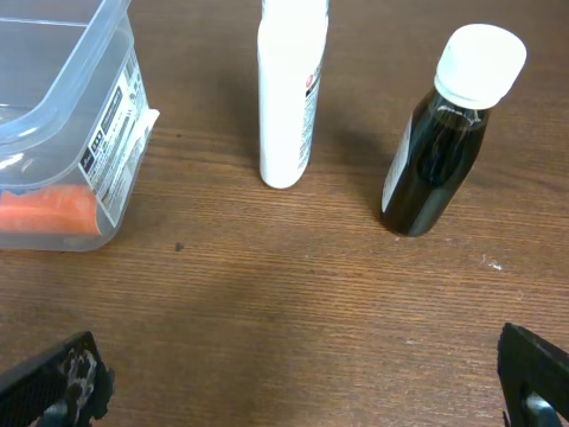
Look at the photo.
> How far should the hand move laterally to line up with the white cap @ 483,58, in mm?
It's 77 mm to the right.
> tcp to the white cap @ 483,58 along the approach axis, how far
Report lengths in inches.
Looks like 3.5 in.
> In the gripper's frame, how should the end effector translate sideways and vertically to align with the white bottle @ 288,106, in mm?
Move the gripper 2 mm to the right and 39 mm up.
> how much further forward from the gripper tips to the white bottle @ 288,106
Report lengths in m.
That'd be 0.125 m.
